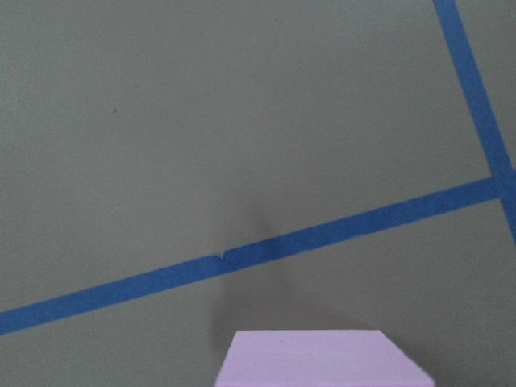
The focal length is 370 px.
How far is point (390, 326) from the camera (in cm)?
16.7
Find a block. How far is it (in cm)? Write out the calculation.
Pixel: (264, 358)
Endpoints: (226, 358), (408, 358)
Size in the image = 408 - 226 = 182 px
True size ≈ 6.6 cm
Distance = focal length × true size / size in the image = 370 × 6.6 / 182 = 13.4 cm
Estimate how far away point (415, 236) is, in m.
0.17
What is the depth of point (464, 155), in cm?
17.3
